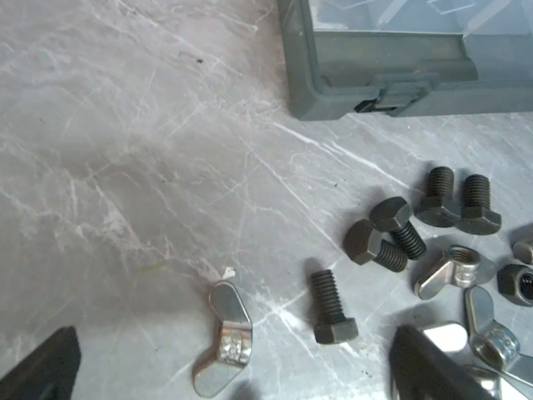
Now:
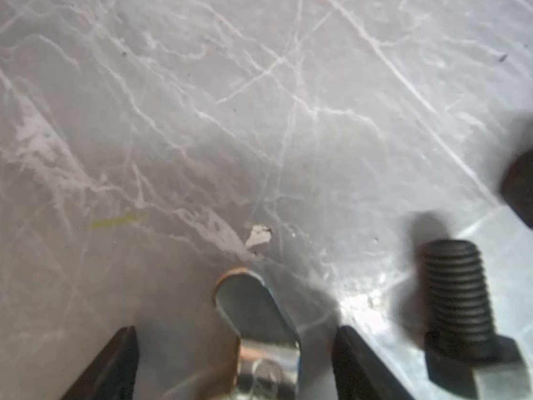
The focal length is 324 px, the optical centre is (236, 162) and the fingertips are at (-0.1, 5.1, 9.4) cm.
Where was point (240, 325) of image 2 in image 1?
[221, 313]
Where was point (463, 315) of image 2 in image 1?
[326, 303]
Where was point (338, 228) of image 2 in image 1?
[269, 267]
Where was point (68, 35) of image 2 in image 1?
[136, 172]
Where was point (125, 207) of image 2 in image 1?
[159, 259]
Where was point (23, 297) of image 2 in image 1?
[96, 315]
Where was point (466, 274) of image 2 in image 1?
[326, 282]
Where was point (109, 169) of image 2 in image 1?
[152, 238]
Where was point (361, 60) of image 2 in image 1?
[274, 185]
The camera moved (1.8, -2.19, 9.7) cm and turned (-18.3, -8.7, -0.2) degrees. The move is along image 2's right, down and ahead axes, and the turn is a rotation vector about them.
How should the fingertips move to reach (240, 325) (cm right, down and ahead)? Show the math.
Match in image 1: (221, 313)
Lens distortion: small
With the camera's turn undone = (221, 313) rotated by (18.3, 8.7, 0.2) degrees = (270, 200)
Shift in y = 200 - 325 = -125 px
Pixels from centre = 200 - 162 = 38 px
Depth = (focal length × move down - pixels from centre × move ahead) / shift = (324 × (-2.19) - 38 × 9.7) / (-125) = (-709.56 - 368.6) / (-125) = -1078.16 / (-125) = 8.6 cm
Right of the camera ≈ 0.1 cm
Down from the camera ≈ 4.1 cm
Offset = (right, down, depth) - fingertips = (0.1, 4.1, 8.6) - (-0.1, 5.1, 9.4) = (0.2, -1.0, -0.8) cm
Between the fingers? maybe
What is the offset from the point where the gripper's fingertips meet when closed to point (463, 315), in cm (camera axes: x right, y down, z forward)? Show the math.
Match in image 1: (326, 303)
Lens distortion: small
With the camera's turn undone = (326, 303) rotated by (18.3, 8.7, 0.2) degrees = (372, 196)
Shift in y = 196 - 315 = -119 px
Pixels from centre = 196 - 162 = 34 px
Depth = (focal length × move down - pixels from centre × move ahead) / shift = (324 × (-2.19) - 34 × 9.7) / (-119) = (-709.56 - 329.8) / (-119) = -1039.36 / (-119) = 8.7 cm
Right of the camera ≈ 6.1 cm
Down from the camera ≈ 3.9 cm
Offset = (right, down, depth) - fingertips = (6.1, 3.9, 8.7) - (-0.1, 5.1, 9.4) = (6.2, -1.2, -0.7) cm
Between the fingers? no
